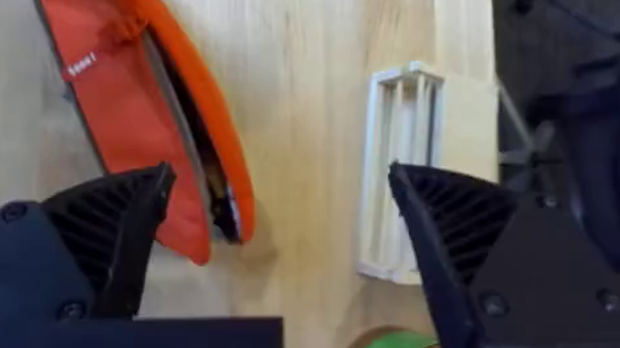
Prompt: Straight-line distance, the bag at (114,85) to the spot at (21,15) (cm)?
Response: 10.2 centimeters

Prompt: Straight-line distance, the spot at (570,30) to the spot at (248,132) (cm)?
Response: 223.4 centimeters

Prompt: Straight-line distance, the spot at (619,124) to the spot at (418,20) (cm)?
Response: 95.7 centimeters

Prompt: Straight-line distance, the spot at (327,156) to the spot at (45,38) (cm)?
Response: 24.5 centimeters

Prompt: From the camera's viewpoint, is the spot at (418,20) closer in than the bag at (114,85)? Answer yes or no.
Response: No

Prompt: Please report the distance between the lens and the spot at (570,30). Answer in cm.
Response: 218.2 centimeters

